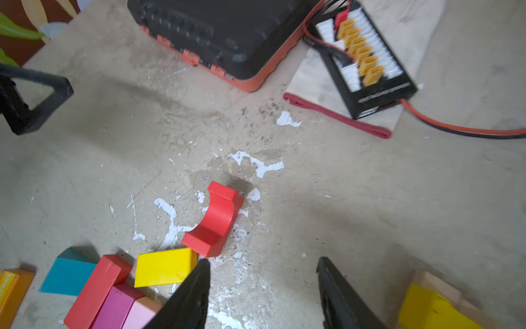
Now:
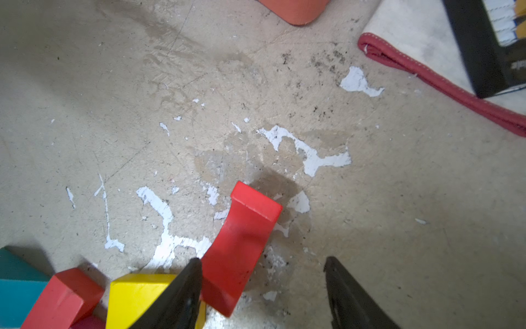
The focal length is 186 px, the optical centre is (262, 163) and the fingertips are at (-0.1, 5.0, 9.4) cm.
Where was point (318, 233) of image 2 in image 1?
[266, 212]
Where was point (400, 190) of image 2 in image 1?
[314, 179]
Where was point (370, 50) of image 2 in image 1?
[290, 101]
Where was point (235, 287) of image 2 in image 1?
[213, 243]
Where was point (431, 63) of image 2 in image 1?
[324, 104]
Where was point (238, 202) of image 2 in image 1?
[212, 193]
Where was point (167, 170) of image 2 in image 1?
[173, 186]
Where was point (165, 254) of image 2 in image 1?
[171, 238]
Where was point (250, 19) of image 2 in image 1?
[222, 91]
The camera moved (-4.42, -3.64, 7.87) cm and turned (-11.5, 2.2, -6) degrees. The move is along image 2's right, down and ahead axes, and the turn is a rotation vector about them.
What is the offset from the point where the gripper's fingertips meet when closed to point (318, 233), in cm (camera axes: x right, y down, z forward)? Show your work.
Match in image 1: (266, 212)
Lens distortion: small
With the camera's turn undone = (266, 212) rotated by (11.5, -2.2, 6) degrees = (256, 173)
Shift in x = 256 - 318 = -62 px
Pixels from centre = 256 - 262 = -6 px
Depth = (focal length * move right - pixels from centre * move ahead) / shift = (186 * (-4.42) - (-6) * 7.87) / (-62) = (-822.12 - (-47.22)) / (-62) = -774.9 / (-62) = 12.5 cm
Right of the camera ≈ 3.8 cm
Down from the camera ≈ 4.4 cm
From the fingertips = (right, down, depth) - fingertips = (3.8, 4.4, 12.5) - (-0.1, 5.0, 9.4) = (3.9, -0.6, 3.1) cm
Between the fingers? no
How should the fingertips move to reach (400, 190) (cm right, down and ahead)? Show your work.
Match in image 1: (314, 179)
Lens distortion: small
With the camera's turn undone = (314, 179) rotated by (11.5, -2.2, 6) degrees = (306, 147)
Shift in x = 306 - 400 = -94 px
Pixels from centre = 306 - 262 = 44 px
Depth = (focal length * move right - pixels from centre * move ahead) / shift = (186 * (-4.42) - 44 * 7.87) / (-94) = (-822.12 - 346.28) / (-94) = -1168.4 / (-94) = 12.4 cm
Right of the camera = (x - centre x) * depth / focal length = (400 - 262) * 12.4 / 186 = 9.2 cm
Down from the camera = (y - centre y) * depth / focal length = (190 - 163) * 12.4 / 186 = 1.8 cm
From the fingertips = (right, down, depth) - fingertips = (9.2, 1.8, 12.4) - (-0.1, 5.0, 9.4) = (9.3, -3.2, 3.0) cm
Between the fingers? no
